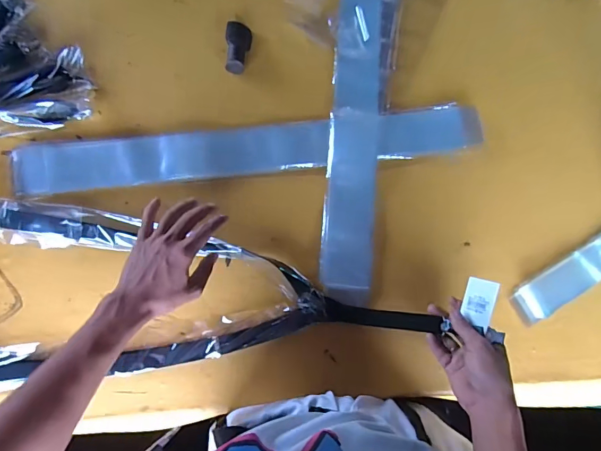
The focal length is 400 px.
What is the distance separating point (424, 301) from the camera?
581 mm

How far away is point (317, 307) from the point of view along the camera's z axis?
56.2 centimetres

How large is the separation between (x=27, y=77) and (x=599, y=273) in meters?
0.870

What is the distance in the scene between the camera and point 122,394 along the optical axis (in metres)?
0.515

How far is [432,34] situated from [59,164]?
0.605 m

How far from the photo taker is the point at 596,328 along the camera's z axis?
0.619 meters

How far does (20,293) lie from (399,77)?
632 millimetres

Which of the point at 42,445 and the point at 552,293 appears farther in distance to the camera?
the point at 552,293

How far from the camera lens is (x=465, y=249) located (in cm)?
61.5

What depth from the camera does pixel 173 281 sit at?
17.96 inches

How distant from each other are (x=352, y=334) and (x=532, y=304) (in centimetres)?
27.4

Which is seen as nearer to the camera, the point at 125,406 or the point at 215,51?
the point at 125,406

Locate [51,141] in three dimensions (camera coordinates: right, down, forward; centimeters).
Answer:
(-34.4, -11.6, 55.3)

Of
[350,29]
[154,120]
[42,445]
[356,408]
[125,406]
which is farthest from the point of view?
[350,29]

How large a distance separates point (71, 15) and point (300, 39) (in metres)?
0.330

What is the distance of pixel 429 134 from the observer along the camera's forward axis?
0.642 meters

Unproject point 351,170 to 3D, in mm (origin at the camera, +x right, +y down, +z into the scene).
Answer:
(75, -81, 612)

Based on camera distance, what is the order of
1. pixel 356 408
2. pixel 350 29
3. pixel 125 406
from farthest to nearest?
pixel 350 29, pixel 125 406, pixel 356 408

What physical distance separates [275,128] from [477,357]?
413 millimetres

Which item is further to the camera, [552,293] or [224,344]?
[552,293]

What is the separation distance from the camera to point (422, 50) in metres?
0.670

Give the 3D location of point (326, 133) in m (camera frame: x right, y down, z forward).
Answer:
(0.038, -0.136, 0.611)

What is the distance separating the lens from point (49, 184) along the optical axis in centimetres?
54.3
